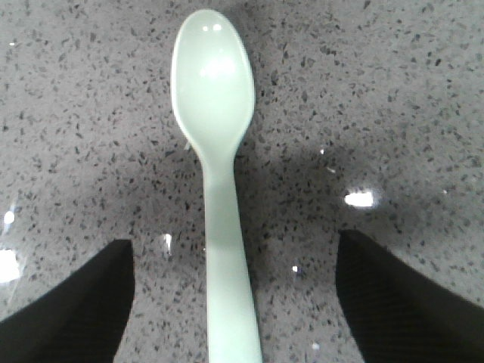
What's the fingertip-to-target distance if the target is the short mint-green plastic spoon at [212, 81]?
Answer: About 6.9 centimeters from the short mint-green plastic spoon at [212, 81].
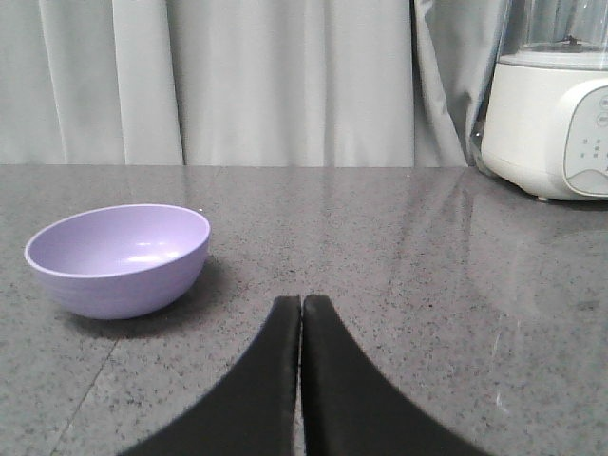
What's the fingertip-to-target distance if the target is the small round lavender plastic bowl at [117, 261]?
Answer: About 33.6 centimeters from the small round lavender plastic bowl at [117, 261].
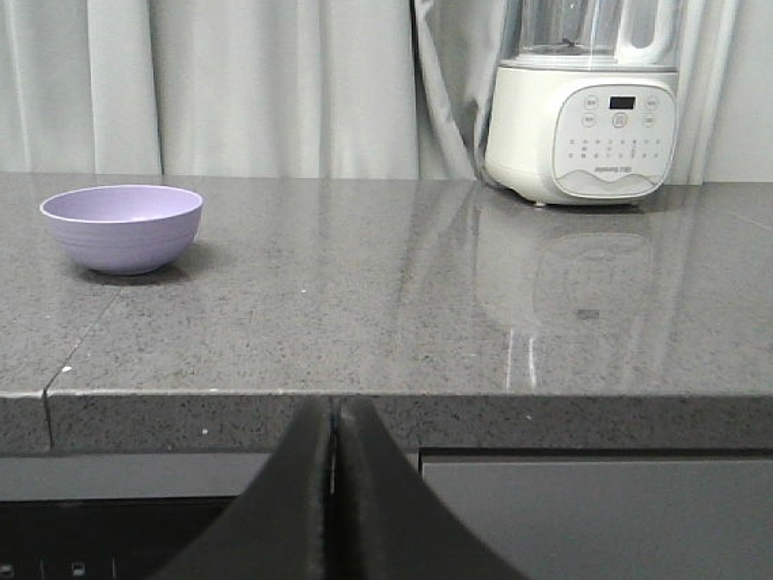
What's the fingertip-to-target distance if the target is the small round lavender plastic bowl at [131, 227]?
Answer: About 44.8 centimeters from the small round lavender plastic bowl at [131, 227].
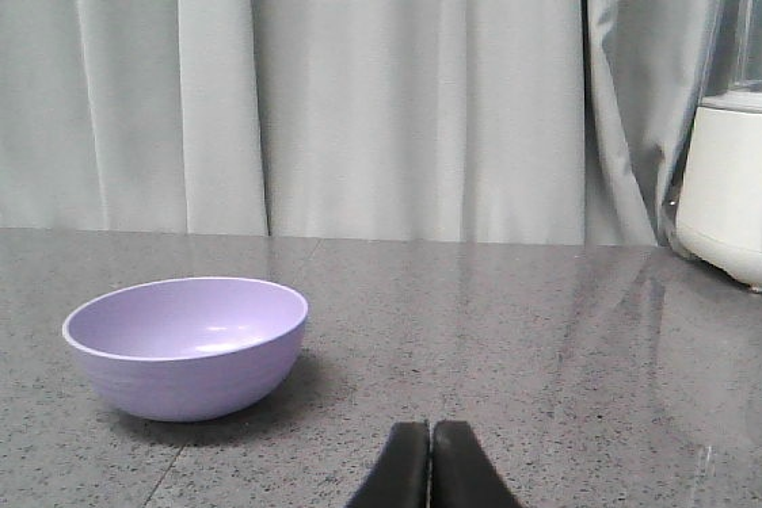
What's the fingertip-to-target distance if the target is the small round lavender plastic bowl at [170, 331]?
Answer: About 36.6 centimeters from the small round lavender plastic bowl at [170, 331].
